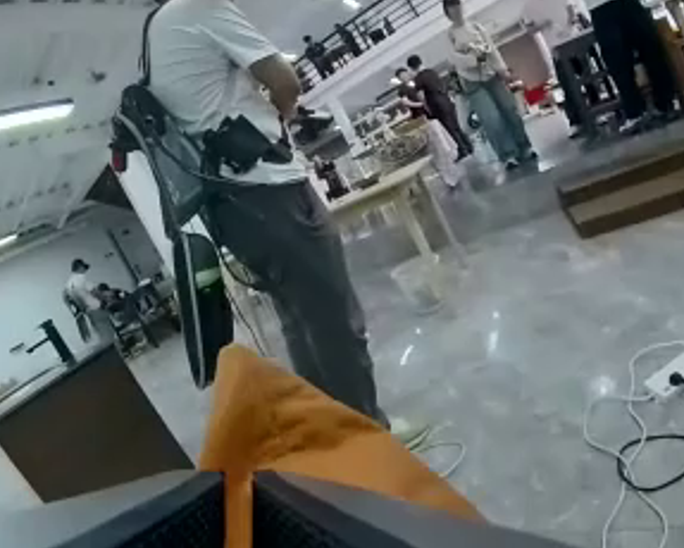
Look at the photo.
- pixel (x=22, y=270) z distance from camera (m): 3.46
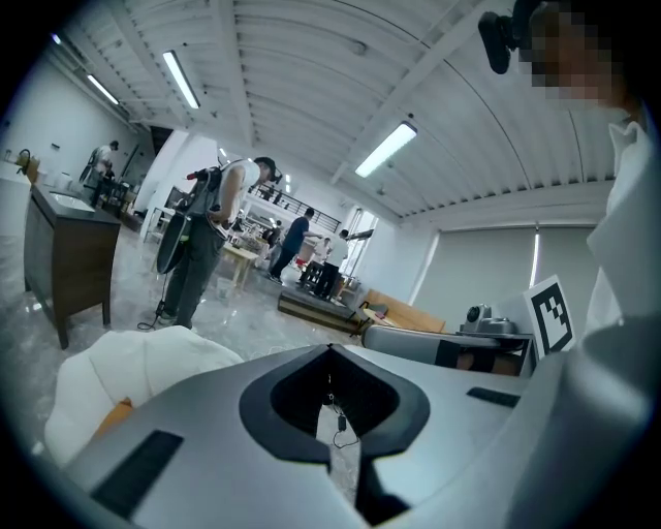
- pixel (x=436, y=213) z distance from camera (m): 2.54
